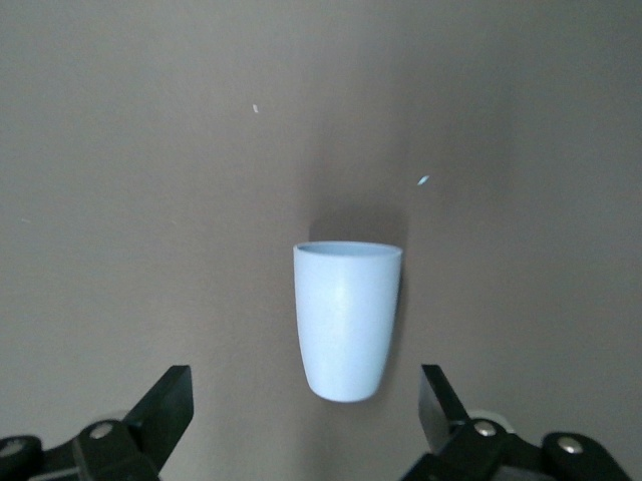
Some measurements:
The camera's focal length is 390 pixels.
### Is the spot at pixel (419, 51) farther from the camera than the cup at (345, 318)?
yes

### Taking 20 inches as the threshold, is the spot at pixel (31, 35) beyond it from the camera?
no

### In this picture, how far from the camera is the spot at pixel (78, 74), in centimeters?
31.4 centimeters

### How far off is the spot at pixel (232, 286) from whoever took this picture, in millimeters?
322 millimeters

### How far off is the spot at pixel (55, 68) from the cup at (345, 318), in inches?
12.1 inches

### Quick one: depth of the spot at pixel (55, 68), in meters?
0.313 meters

